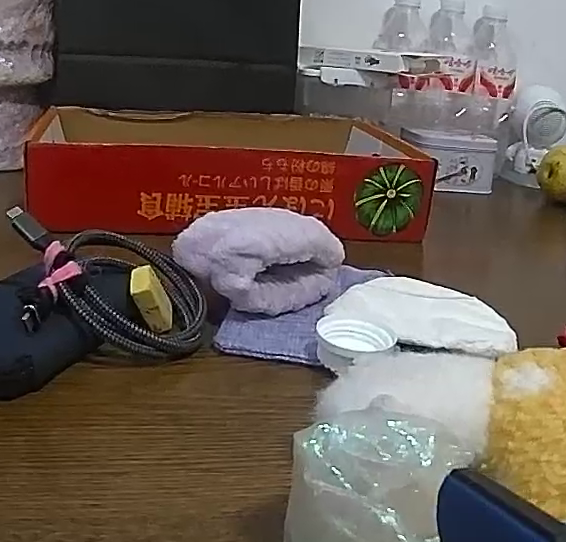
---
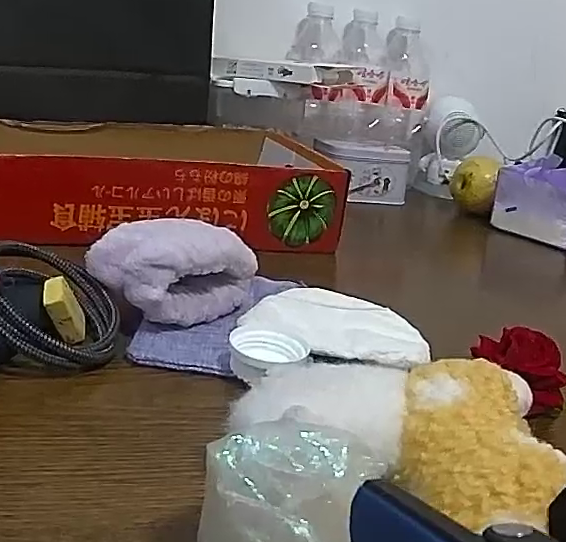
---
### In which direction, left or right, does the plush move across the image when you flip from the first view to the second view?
Left

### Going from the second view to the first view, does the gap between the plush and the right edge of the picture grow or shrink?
Shrink

